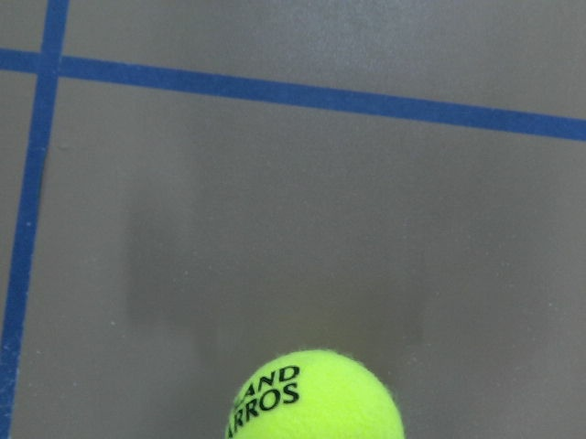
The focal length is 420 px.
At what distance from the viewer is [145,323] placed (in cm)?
20.0

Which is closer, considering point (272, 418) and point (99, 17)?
point (272, 418)

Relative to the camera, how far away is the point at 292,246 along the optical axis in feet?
0.655

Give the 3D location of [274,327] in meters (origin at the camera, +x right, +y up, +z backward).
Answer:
(-0.009, -0.052, -0.200)

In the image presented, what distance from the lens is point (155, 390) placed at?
0.200m

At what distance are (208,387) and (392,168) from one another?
0.135 meters

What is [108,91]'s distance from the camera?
198mm

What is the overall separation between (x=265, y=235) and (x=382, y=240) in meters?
0.055

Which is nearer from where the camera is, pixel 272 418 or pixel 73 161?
pixel 272 418

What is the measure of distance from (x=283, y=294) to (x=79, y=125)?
0.409 feet

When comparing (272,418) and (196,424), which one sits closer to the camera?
(272,418)

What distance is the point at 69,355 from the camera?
0.201 m

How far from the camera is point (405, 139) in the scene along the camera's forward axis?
7.85 inches

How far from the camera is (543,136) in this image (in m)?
0.200

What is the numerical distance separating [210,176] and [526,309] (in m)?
0.163

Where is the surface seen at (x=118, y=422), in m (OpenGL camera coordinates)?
(-0.083, -0.098, -0.201)

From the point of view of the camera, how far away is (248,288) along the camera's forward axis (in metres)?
0.200

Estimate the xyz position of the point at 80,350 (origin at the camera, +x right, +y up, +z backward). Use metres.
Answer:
(-0.101, -0.063, -0.200)

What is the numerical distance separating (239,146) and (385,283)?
0.309 feet

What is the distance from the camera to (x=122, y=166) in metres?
0.199

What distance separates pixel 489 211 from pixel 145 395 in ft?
0.608
